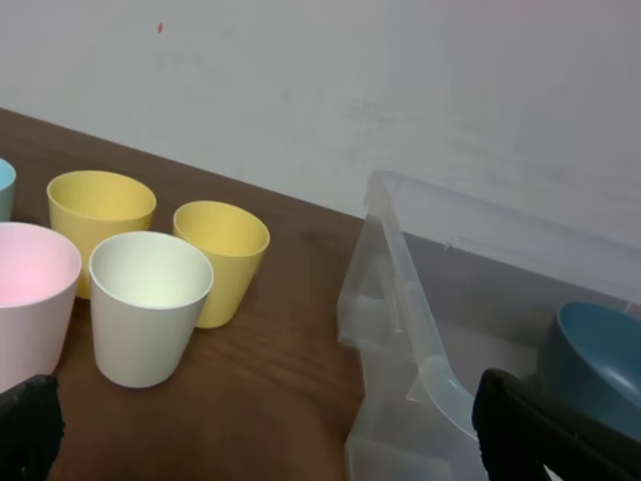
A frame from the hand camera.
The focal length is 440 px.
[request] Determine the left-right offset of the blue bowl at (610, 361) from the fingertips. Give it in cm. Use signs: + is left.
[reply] -30.3
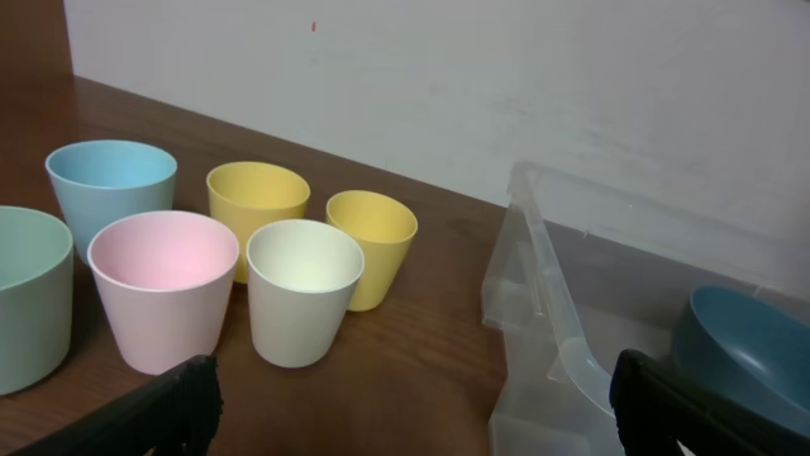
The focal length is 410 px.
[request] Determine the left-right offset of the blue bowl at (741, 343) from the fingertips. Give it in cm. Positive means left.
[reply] -30.6
